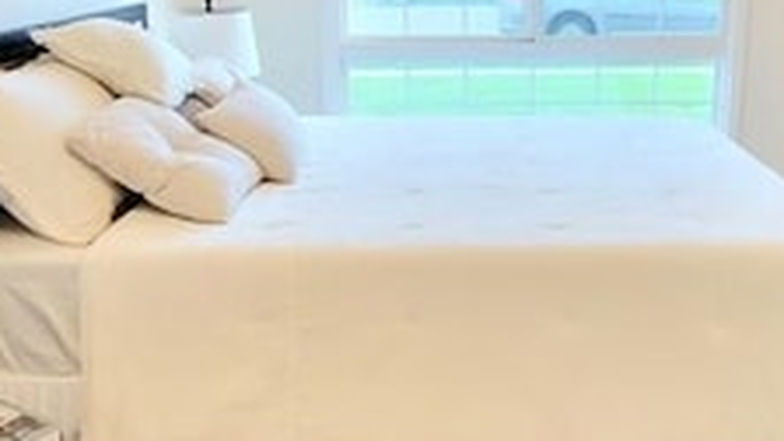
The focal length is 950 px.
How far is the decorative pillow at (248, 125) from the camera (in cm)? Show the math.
Edges: (195, 102), (295, 180)
Actual size ≈ 32.5 cm
Apparent size = sqrt((295 - 195)^2 + (180 - 102)^2) = 127 px
Distance from the camera = focal length * actual size / apparent size = 950 * 32.5 / 127 = 243.1 cm
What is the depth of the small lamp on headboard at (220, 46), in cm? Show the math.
Edges: (167, 35), (257, 36)
Actual size ≈ 32.4 cm
Apparent size = sqrt((257 - 167)^2 + (36 - 35)^2) = 90 px
Distance from the camera = focal length * actual size / apparent size = 950 * 32.4 / 90 = 342.0 cm
